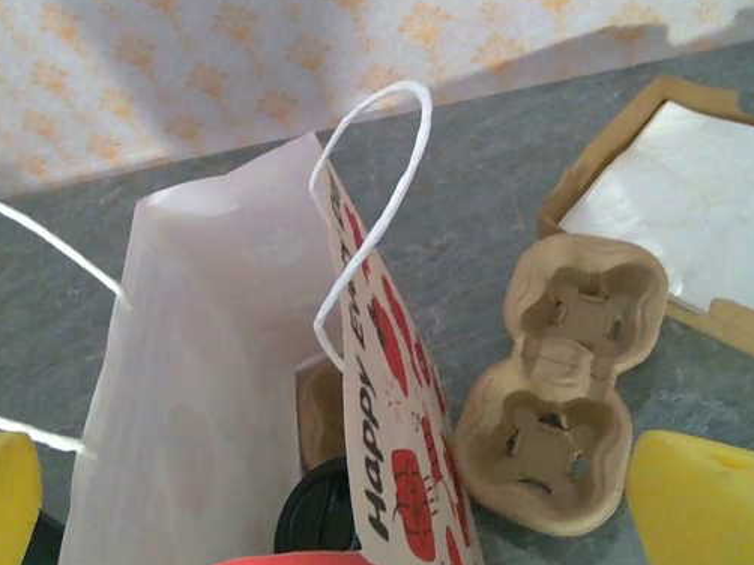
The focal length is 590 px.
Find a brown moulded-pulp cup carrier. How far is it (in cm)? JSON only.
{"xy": [567, 394], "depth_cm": 40.0}
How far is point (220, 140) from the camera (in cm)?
83.6
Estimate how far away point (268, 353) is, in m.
0.44
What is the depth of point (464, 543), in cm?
34.2
